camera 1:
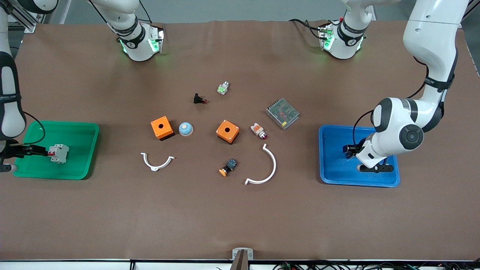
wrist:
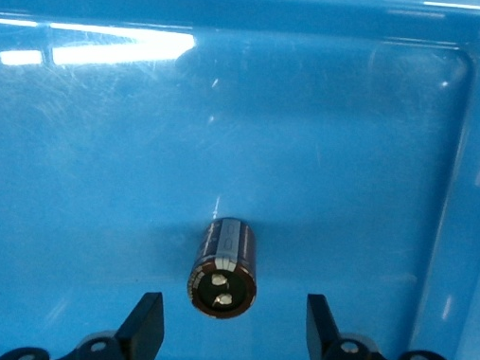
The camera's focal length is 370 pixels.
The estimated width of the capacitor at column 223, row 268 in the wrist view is 1.1 inches.
